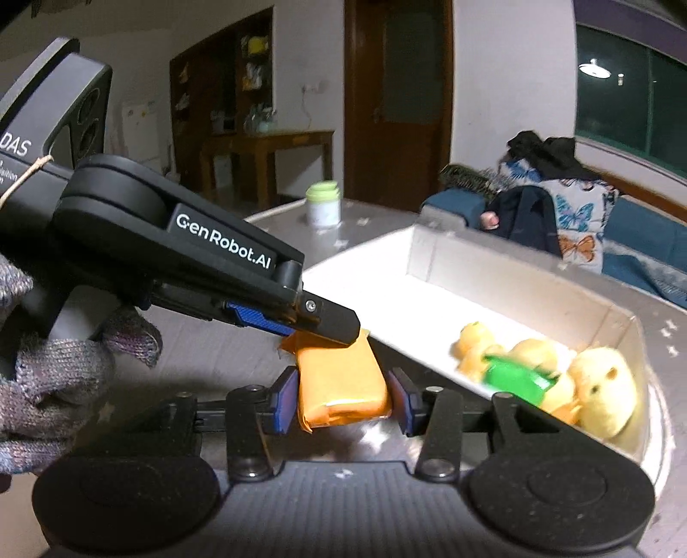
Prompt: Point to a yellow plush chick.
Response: (601, 386)

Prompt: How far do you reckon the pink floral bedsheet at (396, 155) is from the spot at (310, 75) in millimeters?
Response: Not in this picture

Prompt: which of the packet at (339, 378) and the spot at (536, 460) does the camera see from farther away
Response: packet at (339, 378)

